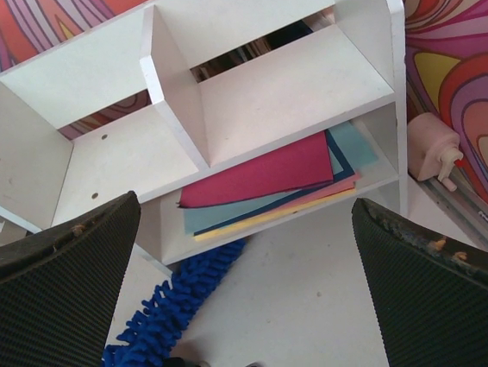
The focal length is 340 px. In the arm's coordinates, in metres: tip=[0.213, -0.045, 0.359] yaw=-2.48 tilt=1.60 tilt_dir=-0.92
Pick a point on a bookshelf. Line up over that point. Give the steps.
Bookshelf: pixel (340, 73)
Where the gripper would land: (352, 366)
Gap right in the picture ≈ 0.062 m, ignoring height (the point only appears left of the landing spot because of the viewpoint)
Gap up in the picture ≈ 0.213 m
Picture right, in the arm's axes = (cos(yaw), sin(yaw)) = (cos(-2.48), sin(-2.48)) = (-0.789, -0.614)
Picture up, in the arm's axes = (-sin(yaw), cos(yaw)) = (0.614, -0.789)
Move = gap right · picture right + gap up · picture up = 0.062 · (-0.789, -0.614) + 0.213 · (0.614, -0.789) = (0.082, -0.206) m
Goal = tip + move = (0.213, -0.045) + (0.082, -0.206) = (0.295, -0.251) m
Length of the move = √(0.082² + (-0.206)²) = 0.222 m
Lined up before the move (within 0.02 m)? 0.222 ≥ 0.02, so no
